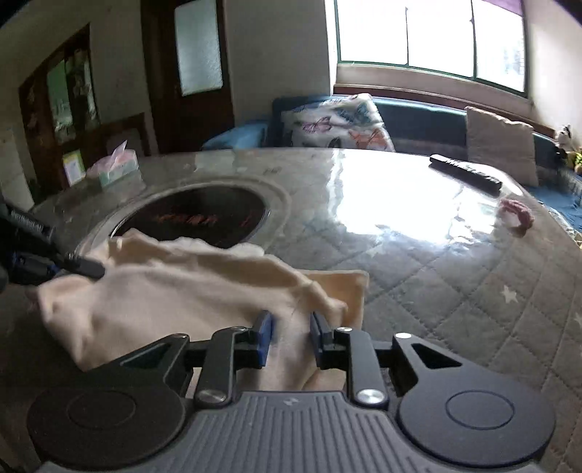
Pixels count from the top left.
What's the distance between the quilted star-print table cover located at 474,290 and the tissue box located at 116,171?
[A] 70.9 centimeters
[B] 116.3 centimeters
A
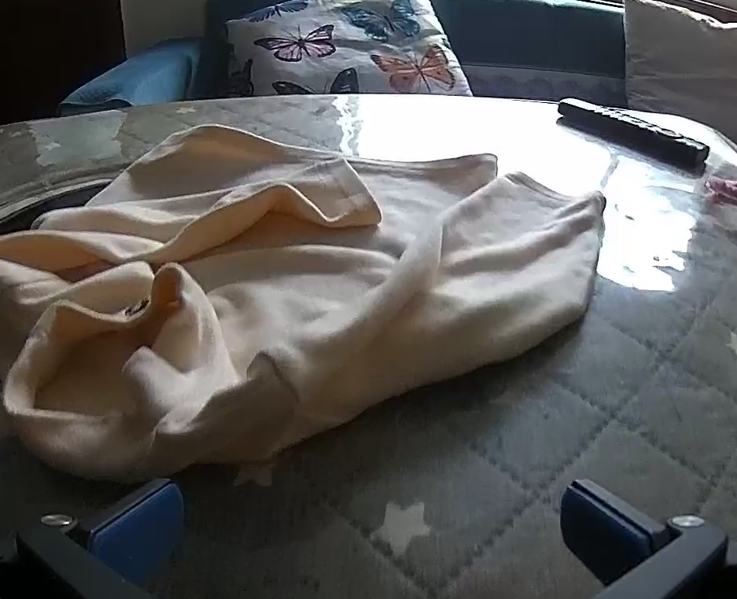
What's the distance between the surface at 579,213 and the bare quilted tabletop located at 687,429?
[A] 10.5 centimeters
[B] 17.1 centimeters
B
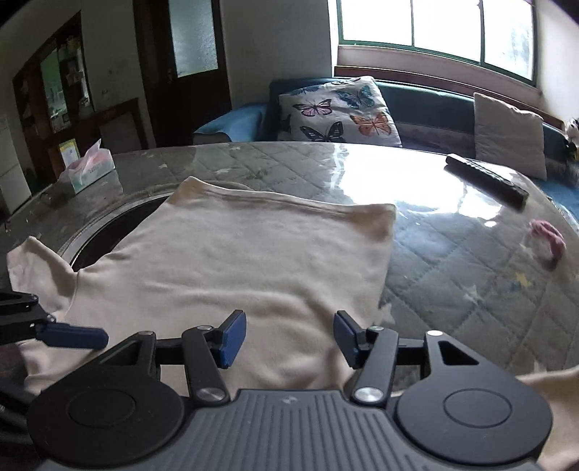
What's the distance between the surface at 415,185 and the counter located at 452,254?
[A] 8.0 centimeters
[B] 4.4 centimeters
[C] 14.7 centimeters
C
